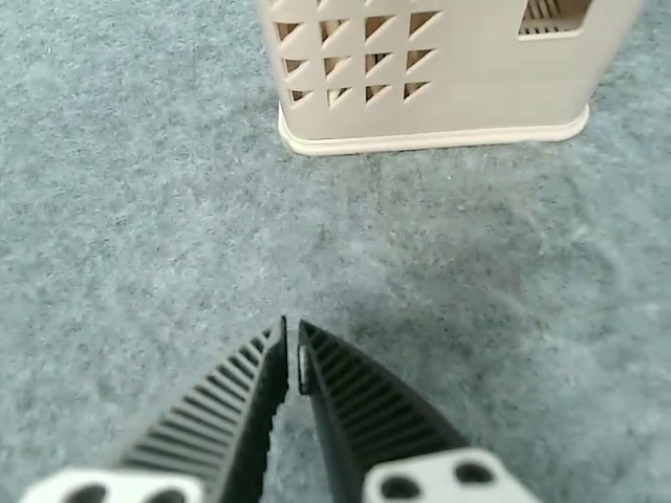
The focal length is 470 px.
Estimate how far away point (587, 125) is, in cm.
20.8
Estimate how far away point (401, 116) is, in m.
0.200
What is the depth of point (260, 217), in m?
0.202
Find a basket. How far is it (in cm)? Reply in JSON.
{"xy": [440, 94], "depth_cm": 18.9}
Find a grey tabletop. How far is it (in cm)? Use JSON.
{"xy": [127, 210], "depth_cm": 21.0}
